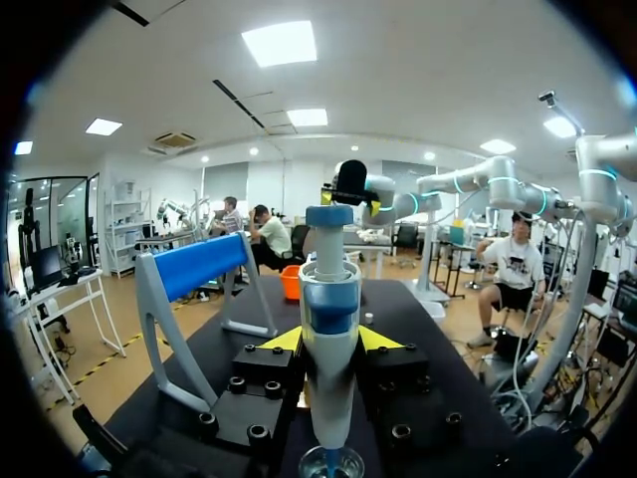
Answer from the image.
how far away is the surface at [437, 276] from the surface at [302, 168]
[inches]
165.4
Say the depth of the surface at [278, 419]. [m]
0.050
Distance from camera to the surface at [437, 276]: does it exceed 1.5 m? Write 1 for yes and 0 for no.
1
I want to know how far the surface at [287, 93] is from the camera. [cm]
213.6
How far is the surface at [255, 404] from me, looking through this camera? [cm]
5.4
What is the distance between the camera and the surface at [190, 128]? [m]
2.655
